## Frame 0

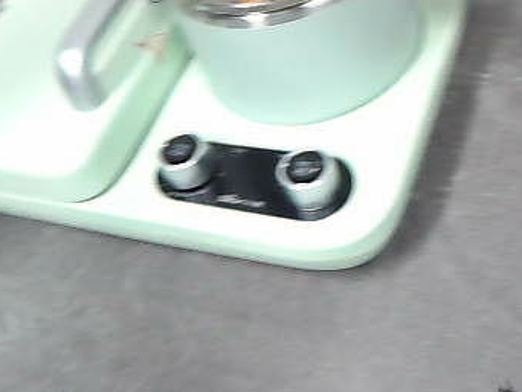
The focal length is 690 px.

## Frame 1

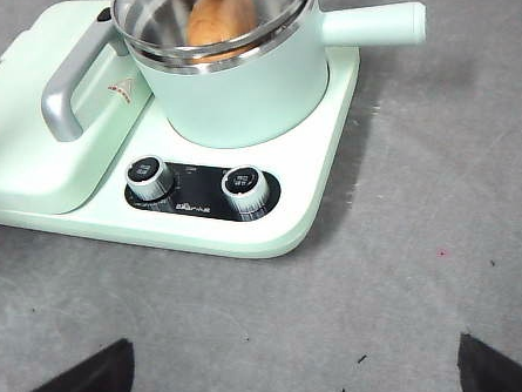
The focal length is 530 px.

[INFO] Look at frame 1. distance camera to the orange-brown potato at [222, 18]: 16.7 inches.
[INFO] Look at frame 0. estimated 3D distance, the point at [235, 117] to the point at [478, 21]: 8.5 inches.
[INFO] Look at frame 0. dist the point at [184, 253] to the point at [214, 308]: 2.1 inches.
